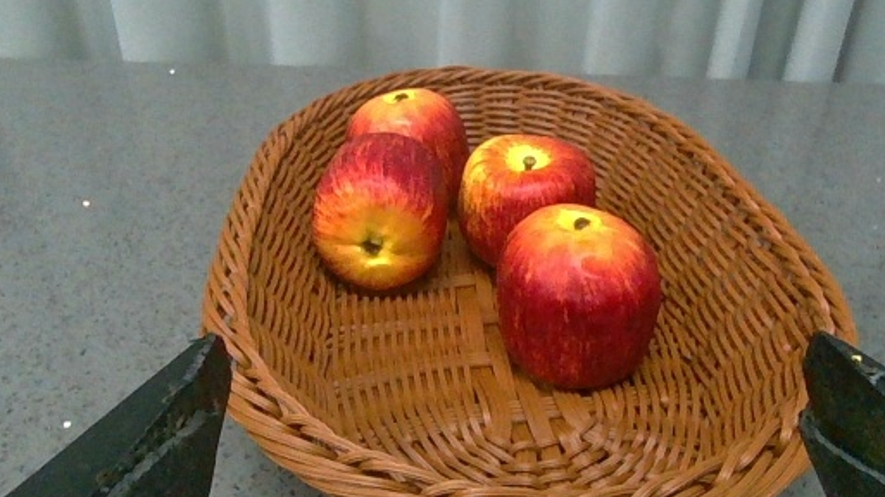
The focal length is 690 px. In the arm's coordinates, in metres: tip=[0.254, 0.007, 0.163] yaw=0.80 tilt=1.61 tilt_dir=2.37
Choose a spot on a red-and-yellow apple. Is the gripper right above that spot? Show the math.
Red-and-yellow apple: at (578, 283)
Going straight down, the gripper lands: below the picture
Offset right in the picture ~ 0.043 m
Offset up in the picture ~ 0.134 m
Picture right, in the arm's axes = (cos(yaw), sin(yaw)) = (cos(0.80), sin(0.80)) = (0.697, 0.717)
Picture up, in the arm's axes = (-sin(yaw), cos(yaw)) = (-0.717, 0.697)
Move = offset right * picture right + offset up * picture up = 0.043 * (0.697, 0.717) + 0.134 * (-0.717, 0.697) = (-0.066, 0.124) m
Target = tip + move = (0.254, 0.007) + (-0.066, 0.124) = (0.188, 0.131) m
Length of the move = sqrt((-0.066)**2 + 0.124**2) = 0.140 m
Lined up (within 0.02 m)? 0.140 >= 0.02, so no
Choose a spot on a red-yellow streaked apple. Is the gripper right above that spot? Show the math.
Red-yellow streaked apple: at (518, 173)
Going straight down, the gripper lands: below the picture
Offset right in the picture ~ 0.028 m
Offset up in the picture ~ 0.218 m
Picture right, in the arm's axes = (cos(yaw), sin(yaw)) = (cos(0.80), sin(0.80)) = (0.697, 0.717)
Picture up, in the arm's axes = (-sin(yaw), cos(yaw)) = (-0.717, 0.697)
Move = offset right * picture right + offset up * picture up = 0.028 * (0.697, 0.717) + 0.218 * (-0.717, 0.697) = (-0.137, 0.172) m
Target = tip + move = (0.254, 0.007) + (-0.137, 0.172) = (0.117, 0.179) m
Length of the move = sqrt((-0.137)**2 + 0.172**2) = 0.220 m
Lined up (within 0.02 m)? 0.220 >= 0.02, so no
